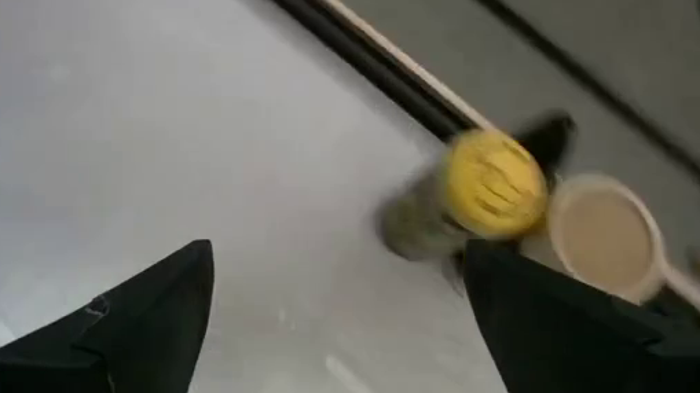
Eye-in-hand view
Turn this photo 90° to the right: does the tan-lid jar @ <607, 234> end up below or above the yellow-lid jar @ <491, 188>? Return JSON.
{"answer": "below"}
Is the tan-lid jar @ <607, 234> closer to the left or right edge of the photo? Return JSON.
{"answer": "right"}
